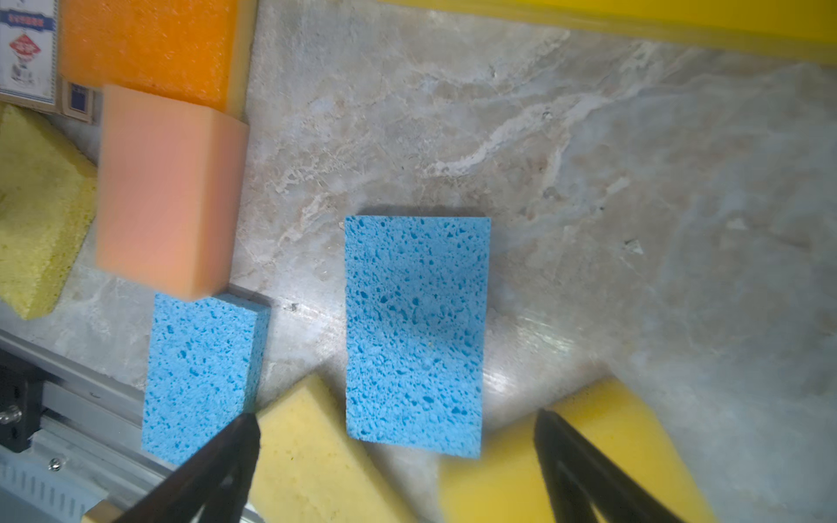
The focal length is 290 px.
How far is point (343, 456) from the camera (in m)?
0.164
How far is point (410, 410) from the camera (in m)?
0.162
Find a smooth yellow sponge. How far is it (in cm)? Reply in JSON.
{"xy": [492, 489], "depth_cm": 14.9}
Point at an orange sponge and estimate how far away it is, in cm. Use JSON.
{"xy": [172, 48], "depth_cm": 16.2}
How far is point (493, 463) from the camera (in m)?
0.150
